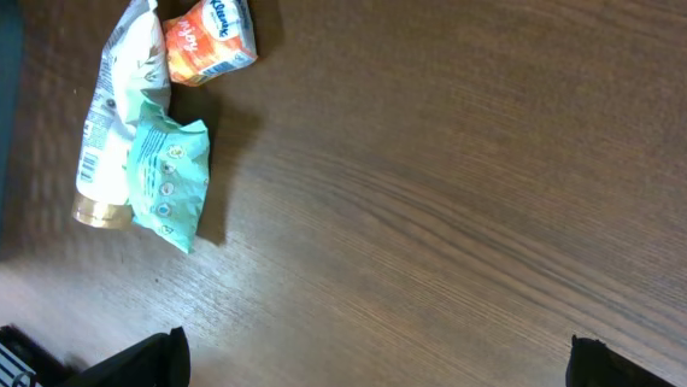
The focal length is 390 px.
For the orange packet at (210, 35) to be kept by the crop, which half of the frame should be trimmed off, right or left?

right

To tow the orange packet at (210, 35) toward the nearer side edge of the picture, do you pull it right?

no

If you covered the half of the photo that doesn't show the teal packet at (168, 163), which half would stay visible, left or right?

left

